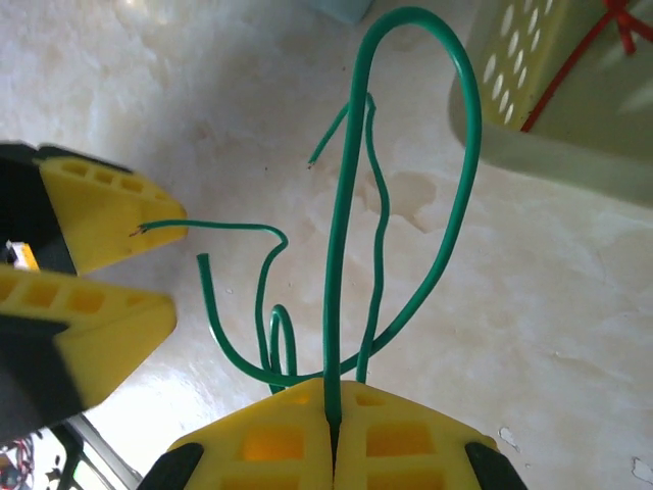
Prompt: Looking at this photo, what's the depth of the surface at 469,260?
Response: Close to 19.5 cm.

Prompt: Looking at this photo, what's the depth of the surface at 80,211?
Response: Close to 18.0 cm.

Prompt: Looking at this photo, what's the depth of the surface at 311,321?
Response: Close to 23.6 cm.

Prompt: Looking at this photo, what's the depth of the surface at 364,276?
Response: Close to 22.0 cm.

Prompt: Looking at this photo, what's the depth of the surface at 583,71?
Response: Close to 17.0 cm.

